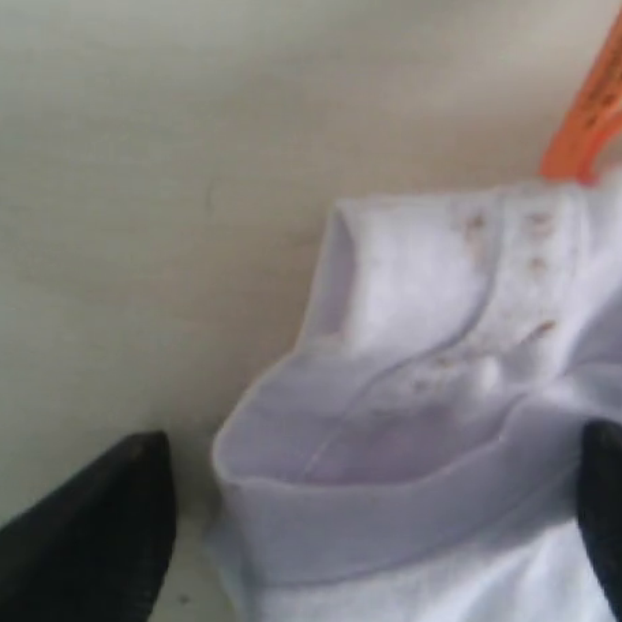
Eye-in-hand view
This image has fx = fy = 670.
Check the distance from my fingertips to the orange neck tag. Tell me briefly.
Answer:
0.076 metres from the fingertips.
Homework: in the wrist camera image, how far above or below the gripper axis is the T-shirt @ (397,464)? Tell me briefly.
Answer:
0.005 metres up relative to the gripper axis.
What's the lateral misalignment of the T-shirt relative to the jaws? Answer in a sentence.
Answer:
It's 0.004 metres to the right.
